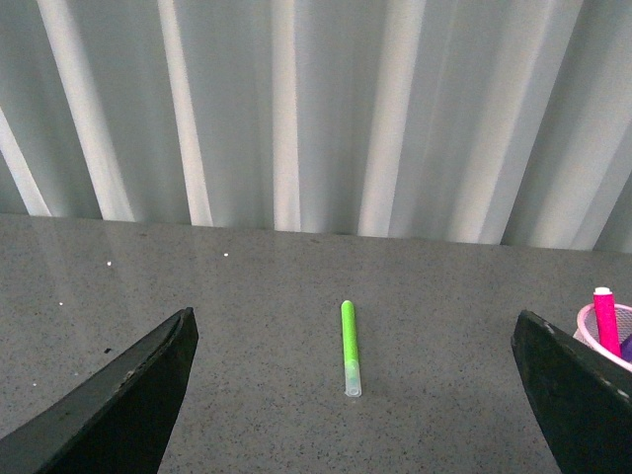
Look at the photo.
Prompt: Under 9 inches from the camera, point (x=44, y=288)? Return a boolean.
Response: false

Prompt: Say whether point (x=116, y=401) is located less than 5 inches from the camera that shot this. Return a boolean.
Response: true

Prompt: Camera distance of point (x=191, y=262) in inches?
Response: 23.4

